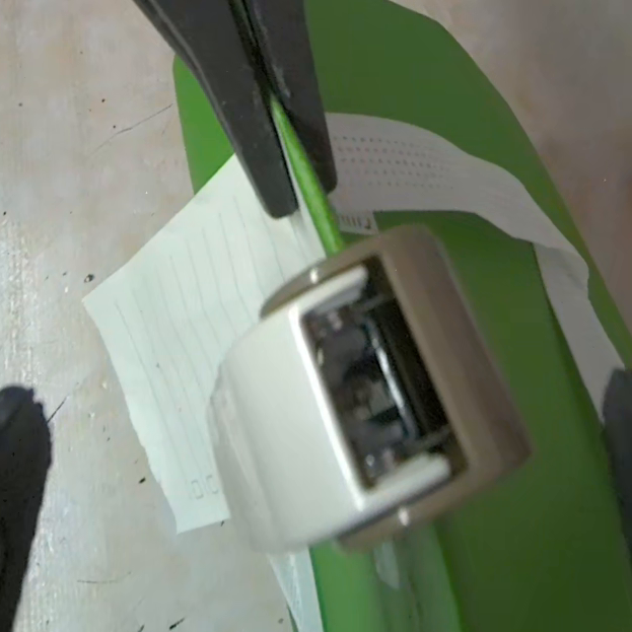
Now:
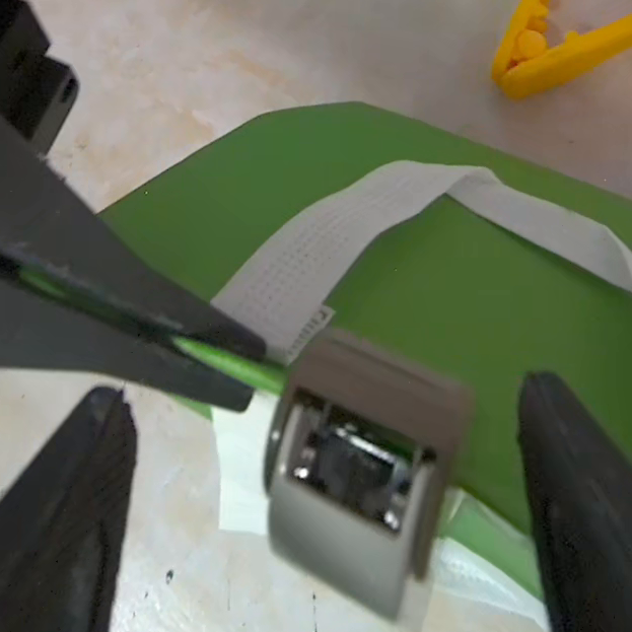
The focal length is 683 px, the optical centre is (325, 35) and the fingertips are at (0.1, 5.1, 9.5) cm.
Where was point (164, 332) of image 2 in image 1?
[271, 85]
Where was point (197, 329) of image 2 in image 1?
[298, 112]
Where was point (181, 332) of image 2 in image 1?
[283, 100]
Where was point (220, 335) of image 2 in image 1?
[313, 138]
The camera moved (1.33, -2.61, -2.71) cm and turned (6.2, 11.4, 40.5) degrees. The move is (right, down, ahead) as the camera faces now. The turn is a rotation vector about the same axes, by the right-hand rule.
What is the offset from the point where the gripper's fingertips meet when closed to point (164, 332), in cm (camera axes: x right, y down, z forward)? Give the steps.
Same point in image 1: (271, 85)
Lens distortion: small, but non-square pixels can throw off triangulation
Depth: about 14.8 cm
Right of the camera: about -3.5 cm
Down from the camera: about 6.0 cm
From the fingertips = (right, down, depth) - fingertips = (-3.5, 6.0, 14.8) - (0.1, 5.1, 9.5) = (-3.6, 0.9, 5.3) cm
If I closed now, would that point be between the fingertips? no
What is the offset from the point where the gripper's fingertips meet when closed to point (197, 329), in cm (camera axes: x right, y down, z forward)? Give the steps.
Same point in image 1: (298, 112)
Lens distortion: small, but non-square pixels can throw off triangulation
Depth: about 14.8 cm
Right of the camera: about -2.8 cm
Down from the camera: about 5.9 cm
From the fingertips = (right, down, depth) - fingertips = (-2.8, 5.9, 14.8) - (0.1, 5.1, 9.5) = (-2.9, 0.8, 5.3) cm
If I closed now, would that point be between the fingertips? no
